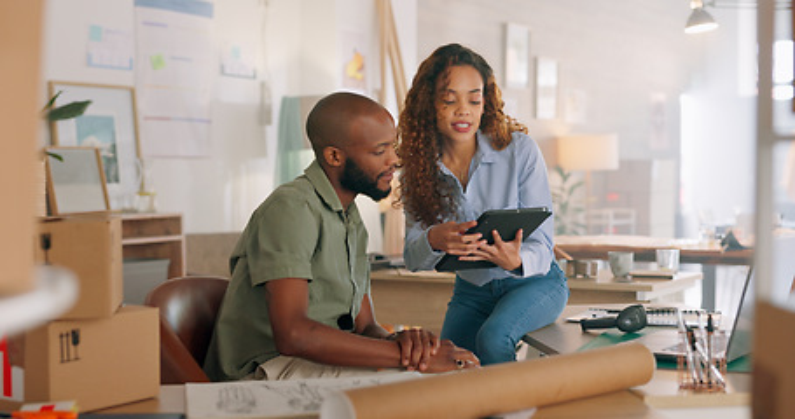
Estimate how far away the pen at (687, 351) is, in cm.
156.9
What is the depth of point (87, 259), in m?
1.364
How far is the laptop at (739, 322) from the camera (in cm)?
176.6
